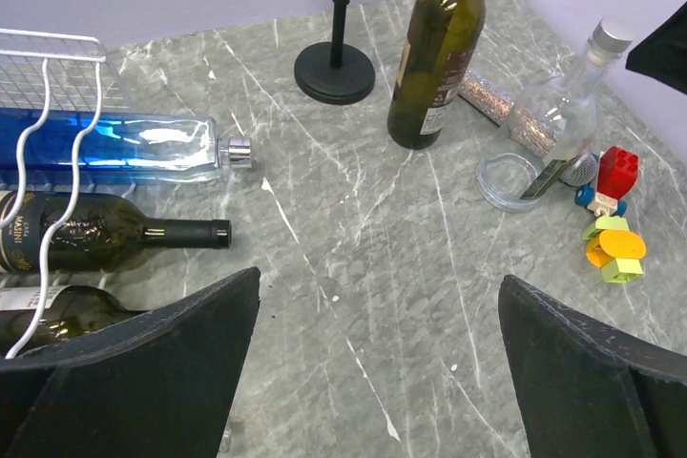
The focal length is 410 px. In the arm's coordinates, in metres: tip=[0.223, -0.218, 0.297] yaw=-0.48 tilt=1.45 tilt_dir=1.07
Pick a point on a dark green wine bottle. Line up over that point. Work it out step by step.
Dark green wine bottle: at (82, 309)
Going straight down, the gripper lands at: (324, 406)
Error right in the picture ≈ -0.202 m
Error up in the picture ≈ 0.053 m
Picture right, in the arm's axes = (cos(yaw), sin(yaw)) = (cos(-0.48), sin(-0.48)) = (0.887, -0.462)
Picture up, in the arm's axes = (-sin(yaw), cos(yaw)) = (0.462, 0.887)
Move = error right · picture right + error up · picture up = -0.202 · (0.887, -0.462) + 0.053 · (0.462, 0.887) = (-0.155, 0.140) m
Goal = tip + move = (0.223, -0.218) + (-0.155, 0.140) = (0.068, -0.078) m
Length of the move = √((-0.155)² + 0.140²) = 0.209 m
Lined up before the move (within 0.02 m)? 0.209 ≥ 0.02, so no
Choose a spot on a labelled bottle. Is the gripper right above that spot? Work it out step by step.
Labelled bottle: at (546, 133)
Going straight down, the gripper lands at: (324, 406)
Error right in the picture ≈ 0.197 m
Error up in the picture ≈ 0.257 m
Picture right, in the arm's axes = (cos(yaw), sin(yaw)) = (cos(-0.48), sin(-0.48)) = (0.887, -0.462)
Picture up, in the arm's axes = (-sin(yaw), cos(yaw)) = (0.462, 0.887)
Move = error right · picture right + error up · picture up = 0.197 · (0.887, -0.462) + 0.257 · (0.462, 0.887) = (0.293, 0.137) m
Goal = tip + move = (0.223, -0.218) + (0.293, 0.137) = (0.516, -0.081) m
Length of the move = √(0.293² + 0.137²) = 0.323 m
Lined up (within 0.02 m)? 0.323 ≥ 0.02, so no
